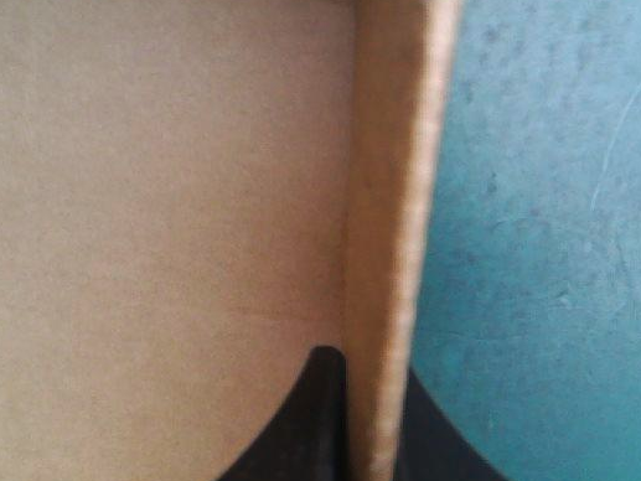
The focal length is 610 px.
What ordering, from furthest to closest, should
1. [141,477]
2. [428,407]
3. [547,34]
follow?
1. [141,477]
2. [547,34]
3. [428,407]

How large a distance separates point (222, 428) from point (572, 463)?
10.1 centimetres

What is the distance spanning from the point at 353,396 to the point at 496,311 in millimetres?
81

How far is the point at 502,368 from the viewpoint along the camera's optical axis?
17.3 cm

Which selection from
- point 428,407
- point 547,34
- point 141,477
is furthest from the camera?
point 141,477

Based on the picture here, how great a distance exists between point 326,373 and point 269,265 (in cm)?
6.4

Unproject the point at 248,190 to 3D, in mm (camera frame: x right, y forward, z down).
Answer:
(-19, 161, -13)

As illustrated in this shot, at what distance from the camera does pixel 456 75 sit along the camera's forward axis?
15.6 cm

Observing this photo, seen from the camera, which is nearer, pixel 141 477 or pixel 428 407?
pixel 428 407

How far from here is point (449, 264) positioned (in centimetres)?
16.8

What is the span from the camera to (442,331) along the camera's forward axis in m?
0.172

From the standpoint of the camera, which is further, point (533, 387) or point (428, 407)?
point (533, 387)

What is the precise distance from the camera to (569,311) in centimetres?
16.7

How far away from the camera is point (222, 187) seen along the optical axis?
0.162 m

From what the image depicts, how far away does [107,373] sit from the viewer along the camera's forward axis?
17.6cm

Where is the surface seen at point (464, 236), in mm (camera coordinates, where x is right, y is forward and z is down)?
(39, 166, -1)

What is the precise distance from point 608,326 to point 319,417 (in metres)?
0.109

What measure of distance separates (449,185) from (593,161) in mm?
37

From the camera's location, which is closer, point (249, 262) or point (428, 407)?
point (428, 407)

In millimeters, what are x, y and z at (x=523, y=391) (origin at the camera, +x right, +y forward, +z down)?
(58, 173, 43)

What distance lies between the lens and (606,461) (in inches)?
6.87

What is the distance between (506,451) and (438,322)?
44 mm

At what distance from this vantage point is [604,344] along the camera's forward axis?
16.7 cm
